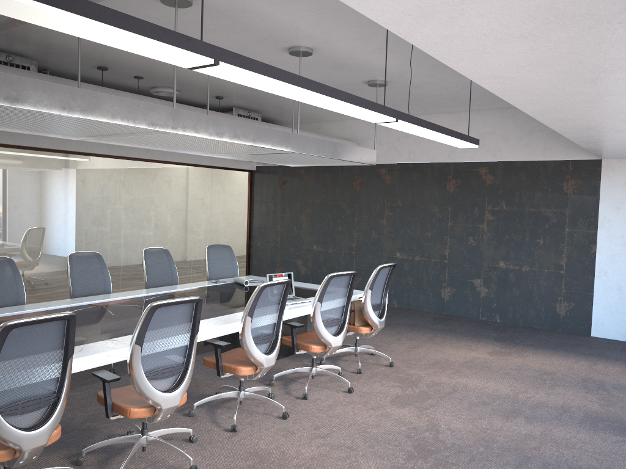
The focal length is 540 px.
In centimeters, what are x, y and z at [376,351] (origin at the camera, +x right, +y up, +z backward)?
(71, -130, -603)

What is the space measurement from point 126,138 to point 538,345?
5702 millimetres

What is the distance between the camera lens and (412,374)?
227 inches

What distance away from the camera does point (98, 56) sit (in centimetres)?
612

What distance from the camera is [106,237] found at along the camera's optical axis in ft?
28.8

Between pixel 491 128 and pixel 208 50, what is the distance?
6.82 m

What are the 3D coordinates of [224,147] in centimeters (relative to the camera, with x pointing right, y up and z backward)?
(-90, 89, -552)

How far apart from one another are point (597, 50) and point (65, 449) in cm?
407

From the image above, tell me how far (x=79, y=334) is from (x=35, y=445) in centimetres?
126

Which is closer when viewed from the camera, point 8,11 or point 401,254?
point 8,11

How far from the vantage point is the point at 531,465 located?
12.4ft

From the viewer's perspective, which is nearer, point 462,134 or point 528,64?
point 528,64

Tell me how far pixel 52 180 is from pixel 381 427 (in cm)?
616

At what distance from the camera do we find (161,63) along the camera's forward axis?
632 centimetres

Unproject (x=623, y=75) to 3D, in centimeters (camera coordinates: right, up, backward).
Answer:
(172, 89, -301)

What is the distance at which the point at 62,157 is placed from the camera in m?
8.08

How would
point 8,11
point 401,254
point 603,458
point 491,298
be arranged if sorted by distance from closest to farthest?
1. point 8,11
2. point 603,458
3. point 491,298
4. point 401,254

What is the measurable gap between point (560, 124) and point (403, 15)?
10.4 ft

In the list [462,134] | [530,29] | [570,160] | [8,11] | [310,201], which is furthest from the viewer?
[310,201]

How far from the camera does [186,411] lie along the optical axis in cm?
454

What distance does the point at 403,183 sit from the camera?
373 inches

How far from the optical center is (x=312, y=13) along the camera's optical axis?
178 inches

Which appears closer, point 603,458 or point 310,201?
point 603,458
